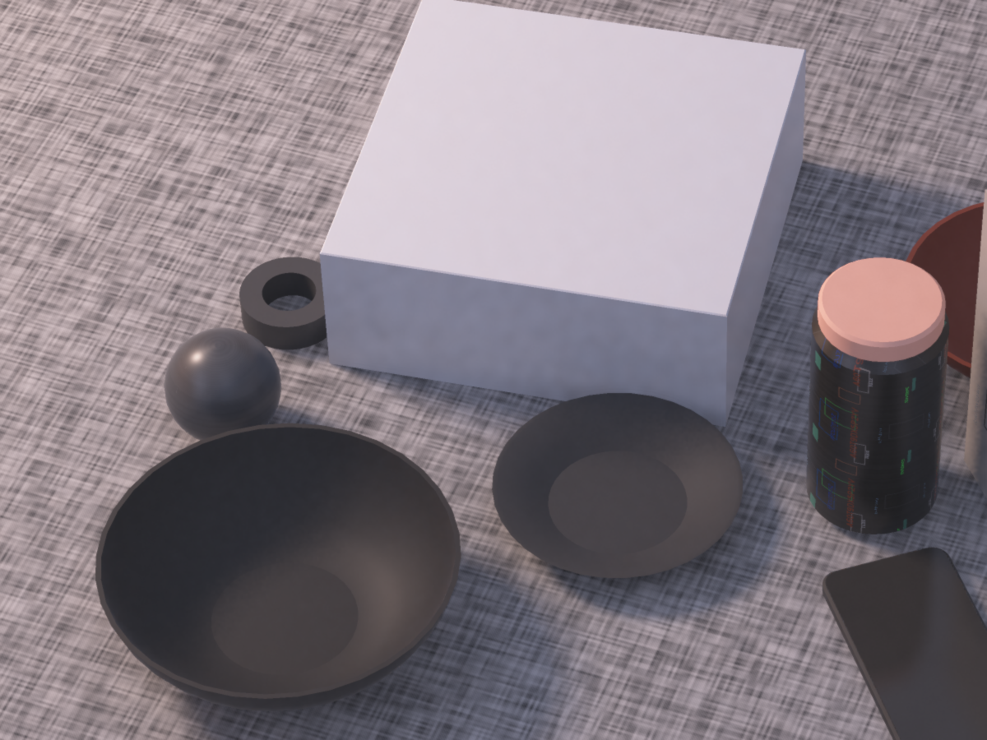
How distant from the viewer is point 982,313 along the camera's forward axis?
2.148 meters

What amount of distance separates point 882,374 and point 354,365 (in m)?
0.352

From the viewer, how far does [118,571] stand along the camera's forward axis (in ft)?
7.075

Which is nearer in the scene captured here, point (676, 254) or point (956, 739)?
point (956, 739)

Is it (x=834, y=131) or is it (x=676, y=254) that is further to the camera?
(x=834, y=131)

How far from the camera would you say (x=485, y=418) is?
7.480 ft

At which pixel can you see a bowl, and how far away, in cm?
(278,566), 220.1 cm

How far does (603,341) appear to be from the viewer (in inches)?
88.29

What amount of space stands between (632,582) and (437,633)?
0.113 metres

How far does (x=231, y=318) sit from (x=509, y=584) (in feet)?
0.880

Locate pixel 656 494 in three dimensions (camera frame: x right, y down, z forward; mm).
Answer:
(92, 70, 2229)

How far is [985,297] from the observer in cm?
213.6

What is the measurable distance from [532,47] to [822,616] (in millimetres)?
413

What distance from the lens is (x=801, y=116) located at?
238.3 centimetres

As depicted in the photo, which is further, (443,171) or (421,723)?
(443,171)

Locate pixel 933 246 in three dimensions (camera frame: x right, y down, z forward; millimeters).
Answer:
(258, -73, 2322)

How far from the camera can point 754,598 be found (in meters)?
2.178

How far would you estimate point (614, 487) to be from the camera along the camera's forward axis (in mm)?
2233
